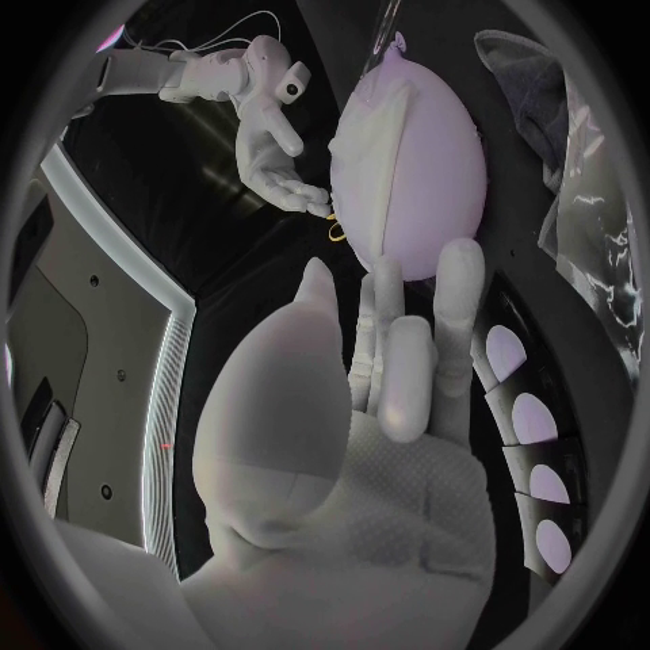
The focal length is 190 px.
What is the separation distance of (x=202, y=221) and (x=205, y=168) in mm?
316

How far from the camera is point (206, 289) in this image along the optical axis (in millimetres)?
1417

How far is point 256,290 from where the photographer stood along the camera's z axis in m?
1.101

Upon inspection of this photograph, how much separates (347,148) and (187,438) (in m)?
1.385

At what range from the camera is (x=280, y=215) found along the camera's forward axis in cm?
117.6

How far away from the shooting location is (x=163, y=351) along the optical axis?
1.075m

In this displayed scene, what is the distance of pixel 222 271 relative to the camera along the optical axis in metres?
1.332

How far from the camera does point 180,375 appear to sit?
3.869 feet

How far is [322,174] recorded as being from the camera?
0.999 m

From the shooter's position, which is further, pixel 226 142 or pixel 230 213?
pixel 230 213

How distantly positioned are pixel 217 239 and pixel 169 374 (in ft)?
2.973

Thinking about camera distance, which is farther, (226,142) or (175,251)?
(175,251)

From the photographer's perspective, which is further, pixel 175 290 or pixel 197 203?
pixel 175 290

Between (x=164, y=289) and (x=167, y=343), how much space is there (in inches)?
14.47

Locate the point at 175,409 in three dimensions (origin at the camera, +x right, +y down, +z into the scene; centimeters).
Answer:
(-113.3, 50.0, 104.3)

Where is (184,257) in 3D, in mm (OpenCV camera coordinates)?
(-1151, -443, 1187)

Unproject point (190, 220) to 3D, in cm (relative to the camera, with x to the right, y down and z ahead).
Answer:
(-96.2, -59.9, 99.9)

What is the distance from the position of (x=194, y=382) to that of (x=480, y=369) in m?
1.484

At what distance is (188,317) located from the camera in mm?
1388

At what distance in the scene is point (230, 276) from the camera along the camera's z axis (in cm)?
128.9

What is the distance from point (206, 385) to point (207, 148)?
1.164 meters
